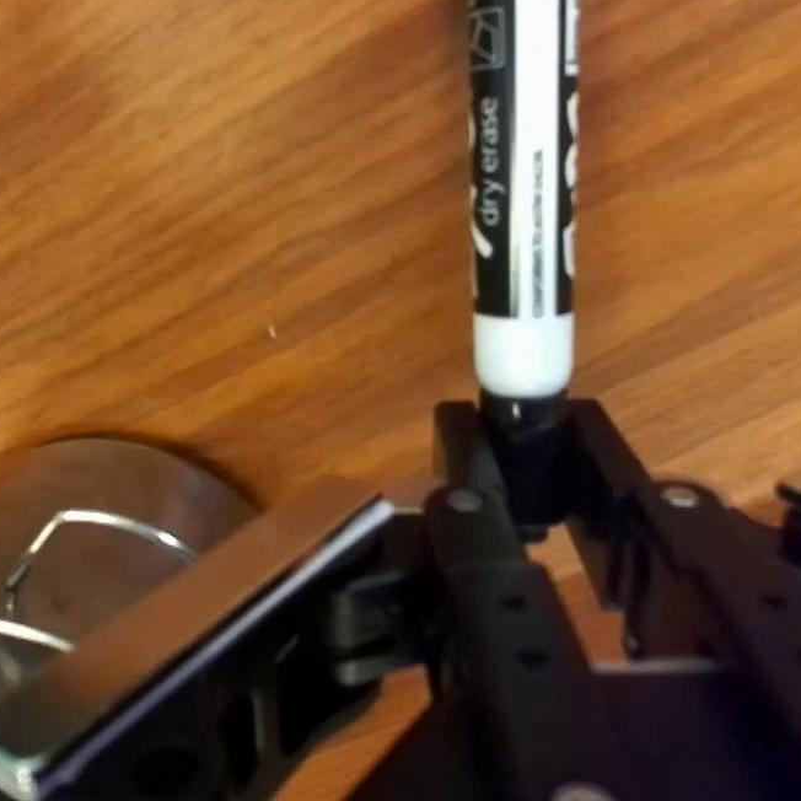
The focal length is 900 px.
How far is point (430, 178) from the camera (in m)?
0.18
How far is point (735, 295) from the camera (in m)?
0.19
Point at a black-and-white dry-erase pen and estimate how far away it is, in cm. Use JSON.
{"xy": [536, 213], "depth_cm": 14.6}
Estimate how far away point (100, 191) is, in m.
0.19
